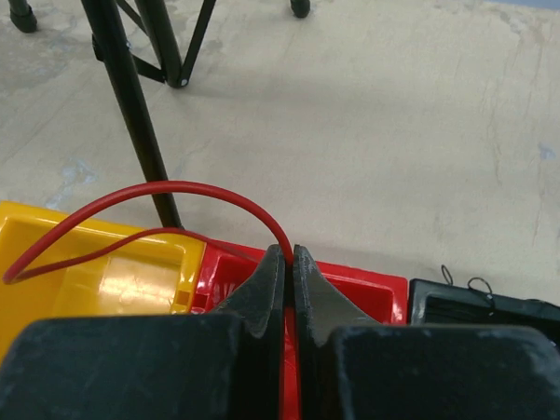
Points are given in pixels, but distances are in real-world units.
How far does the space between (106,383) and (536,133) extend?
41.1 cm

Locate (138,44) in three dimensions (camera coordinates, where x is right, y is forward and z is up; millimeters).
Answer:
(-132, 344, 154)

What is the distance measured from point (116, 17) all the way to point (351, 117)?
22.1 cm

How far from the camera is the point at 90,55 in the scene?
33.7 cm

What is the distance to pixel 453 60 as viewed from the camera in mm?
359

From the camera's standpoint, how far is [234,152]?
0.315 m

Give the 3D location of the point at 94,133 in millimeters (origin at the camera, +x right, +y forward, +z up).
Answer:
(-157, 314, 65)

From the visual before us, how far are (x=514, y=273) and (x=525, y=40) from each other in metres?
0.252

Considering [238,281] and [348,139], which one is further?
[348,139]

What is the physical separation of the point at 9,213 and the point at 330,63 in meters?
0.282

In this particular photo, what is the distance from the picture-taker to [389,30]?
366 mm

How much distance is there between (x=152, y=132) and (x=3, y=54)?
0.240 metres

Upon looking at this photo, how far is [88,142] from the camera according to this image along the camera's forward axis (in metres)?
0.311

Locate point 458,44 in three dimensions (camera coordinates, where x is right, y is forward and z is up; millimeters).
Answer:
(183, 366, 170)

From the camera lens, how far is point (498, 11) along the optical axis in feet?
1.255

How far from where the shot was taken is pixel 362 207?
0.306 metres

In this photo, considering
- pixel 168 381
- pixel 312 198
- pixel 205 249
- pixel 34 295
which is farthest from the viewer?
pixel 312 198

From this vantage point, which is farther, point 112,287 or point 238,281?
point 112,287

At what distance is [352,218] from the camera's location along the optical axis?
30.2 centimetres

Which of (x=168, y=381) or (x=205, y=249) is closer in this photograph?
(x=168, y=381)

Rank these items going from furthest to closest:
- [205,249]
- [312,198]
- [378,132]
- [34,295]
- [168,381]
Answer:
[378,132] → [312,198] → [34,295] → [205,249] → [168,381]

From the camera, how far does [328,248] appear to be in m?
0.294

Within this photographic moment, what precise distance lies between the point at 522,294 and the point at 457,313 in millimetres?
120
